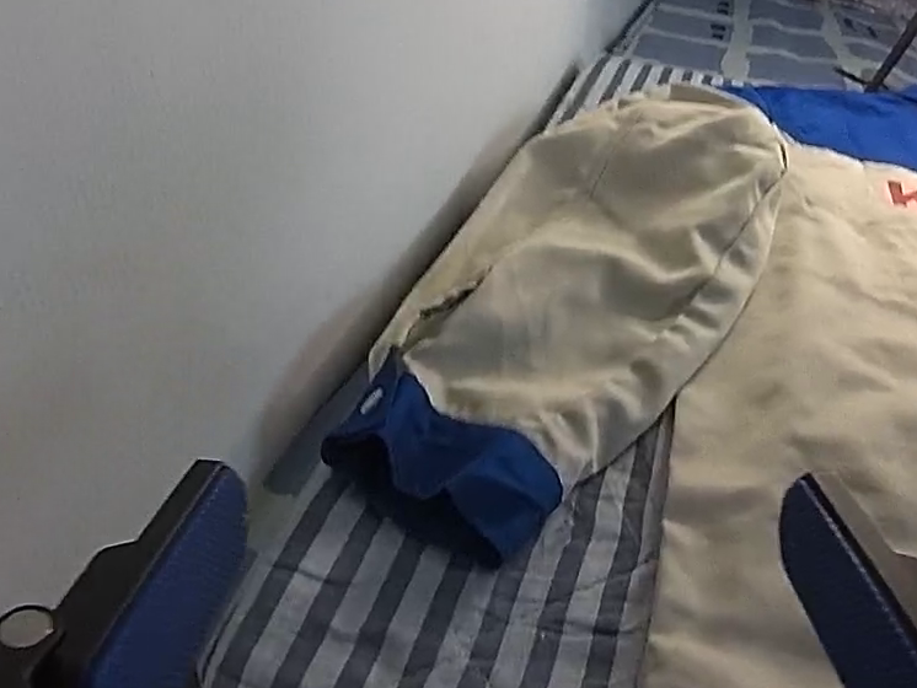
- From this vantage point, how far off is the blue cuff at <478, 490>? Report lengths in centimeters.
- around 30.9 cm
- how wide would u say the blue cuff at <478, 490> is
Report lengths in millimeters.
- around 57 mm
